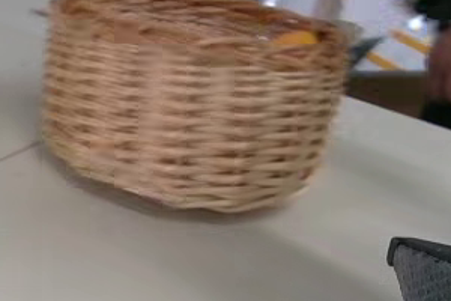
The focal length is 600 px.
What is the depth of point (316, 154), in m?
0.371
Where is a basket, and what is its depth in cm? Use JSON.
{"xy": [176, 106], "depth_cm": 32.0}
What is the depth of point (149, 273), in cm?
31.1
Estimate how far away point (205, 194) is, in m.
0.348
